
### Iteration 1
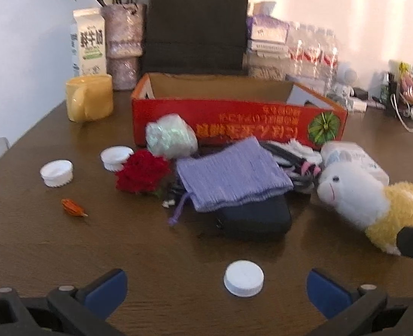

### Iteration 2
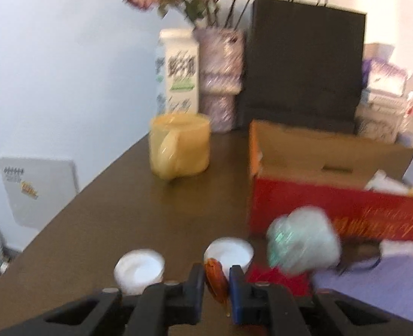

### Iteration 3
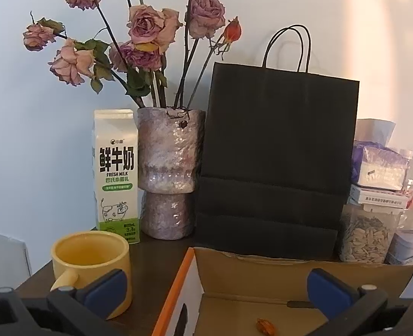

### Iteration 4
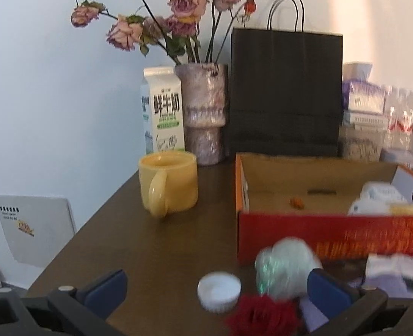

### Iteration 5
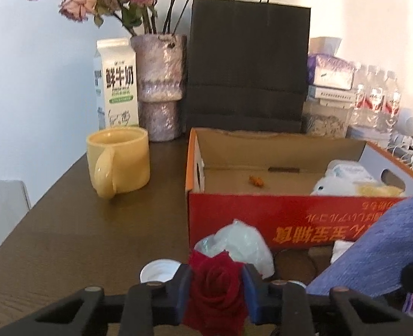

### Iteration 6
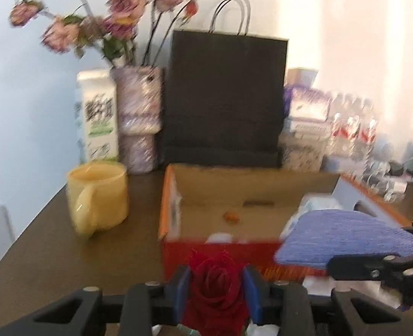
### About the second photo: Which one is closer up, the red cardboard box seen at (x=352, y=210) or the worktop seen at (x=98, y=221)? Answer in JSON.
{"answer": "red cardboard box"}

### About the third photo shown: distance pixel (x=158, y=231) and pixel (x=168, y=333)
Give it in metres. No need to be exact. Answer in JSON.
{"answer_m": 0.32}

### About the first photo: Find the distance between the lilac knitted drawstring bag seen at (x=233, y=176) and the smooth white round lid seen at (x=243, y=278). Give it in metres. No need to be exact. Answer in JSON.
{"answer_m": 0.10}

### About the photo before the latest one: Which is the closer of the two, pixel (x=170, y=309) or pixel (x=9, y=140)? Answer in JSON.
{"answer": "pixel (x=170, y=309)"}

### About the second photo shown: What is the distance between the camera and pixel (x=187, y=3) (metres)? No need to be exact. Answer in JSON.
{"answer_m": 0.55}

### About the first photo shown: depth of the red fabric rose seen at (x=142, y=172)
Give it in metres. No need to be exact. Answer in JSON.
{"answer_m": 0.29}

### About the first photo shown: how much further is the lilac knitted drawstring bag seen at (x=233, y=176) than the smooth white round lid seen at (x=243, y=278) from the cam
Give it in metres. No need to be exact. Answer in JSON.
{"answer_m": 0.07}

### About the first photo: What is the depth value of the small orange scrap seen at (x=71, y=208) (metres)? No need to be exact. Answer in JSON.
{"answer_m": 0.26}

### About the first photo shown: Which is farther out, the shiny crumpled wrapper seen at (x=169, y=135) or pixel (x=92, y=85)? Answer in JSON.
{"answer": "pixel (x=92, y=85)"}

